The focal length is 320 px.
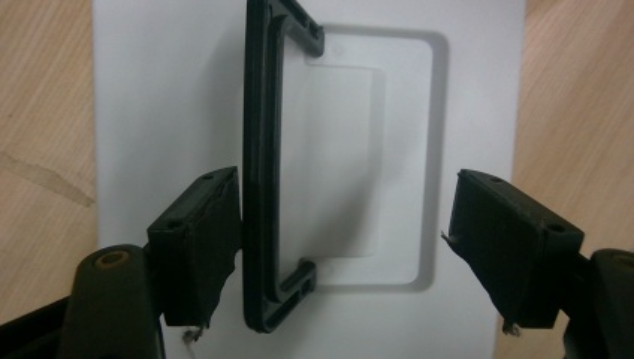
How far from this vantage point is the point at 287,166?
0.141 meters

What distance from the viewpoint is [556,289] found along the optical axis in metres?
0.071

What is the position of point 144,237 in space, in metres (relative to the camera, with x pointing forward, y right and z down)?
(0.140, -0.074, 0.025)

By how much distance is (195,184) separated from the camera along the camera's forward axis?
0.088 metres

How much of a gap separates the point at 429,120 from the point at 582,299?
3.70 inches

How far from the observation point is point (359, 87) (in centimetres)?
14.1

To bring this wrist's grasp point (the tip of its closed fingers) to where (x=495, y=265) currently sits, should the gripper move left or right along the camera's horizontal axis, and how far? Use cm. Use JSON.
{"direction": "right", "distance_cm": 3.5}

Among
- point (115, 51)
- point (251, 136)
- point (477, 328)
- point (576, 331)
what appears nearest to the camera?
point (576, 331)

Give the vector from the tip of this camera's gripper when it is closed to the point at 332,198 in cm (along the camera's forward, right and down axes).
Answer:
(3.2, -0.3, 0.2)

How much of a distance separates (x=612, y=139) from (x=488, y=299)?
111 mm

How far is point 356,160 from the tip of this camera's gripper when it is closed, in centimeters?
3.5

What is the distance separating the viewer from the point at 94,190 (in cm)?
15.2

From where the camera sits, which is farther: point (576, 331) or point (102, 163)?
point (102, 163)

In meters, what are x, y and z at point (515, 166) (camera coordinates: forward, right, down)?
(0.168, 0.105, -0.006)

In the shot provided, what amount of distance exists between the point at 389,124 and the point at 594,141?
0.391 feet

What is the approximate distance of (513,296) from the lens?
7.5 centimetres

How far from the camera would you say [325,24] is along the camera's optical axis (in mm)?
137

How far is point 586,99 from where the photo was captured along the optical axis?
168 millimetres

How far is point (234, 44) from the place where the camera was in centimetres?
13.6

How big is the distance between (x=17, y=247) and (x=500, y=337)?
0.250 meters

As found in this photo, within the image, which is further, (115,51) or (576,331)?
(115,51)

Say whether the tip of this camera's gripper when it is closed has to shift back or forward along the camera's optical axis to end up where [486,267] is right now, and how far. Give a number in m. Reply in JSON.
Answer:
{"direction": "back", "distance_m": 0.027}

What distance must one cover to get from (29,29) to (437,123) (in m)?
0.187

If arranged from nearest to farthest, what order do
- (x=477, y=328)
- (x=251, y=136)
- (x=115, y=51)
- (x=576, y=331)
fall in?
(x=576, y=331), (x=251, y=136), (x=115, y=51), (x=477, y=328)

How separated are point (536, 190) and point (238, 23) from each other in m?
0.170

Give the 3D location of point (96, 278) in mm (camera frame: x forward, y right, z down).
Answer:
(62, -42, 19)
